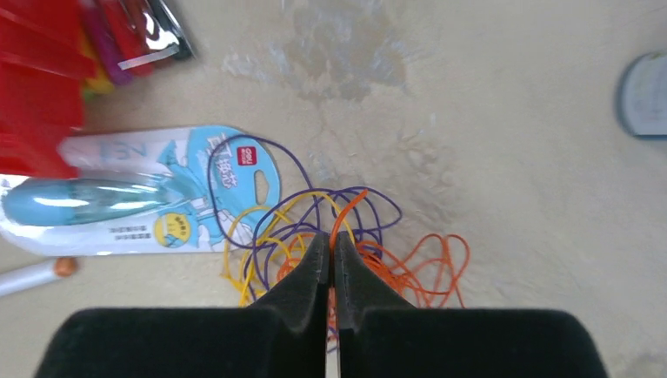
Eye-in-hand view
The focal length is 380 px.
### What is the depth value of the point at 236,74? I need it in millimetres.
235 millimetres.

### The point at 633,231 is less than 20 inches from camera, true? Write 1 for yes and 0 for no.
1

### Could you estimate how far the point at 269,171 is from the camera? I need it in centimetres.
24.2 centimetres.

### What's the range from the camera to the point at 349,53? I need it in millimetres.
243 millimetres.

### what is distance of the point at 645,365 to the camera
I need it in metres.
0.312 metres.

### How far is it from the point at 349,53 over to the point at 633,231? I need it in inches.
10.3 inches.

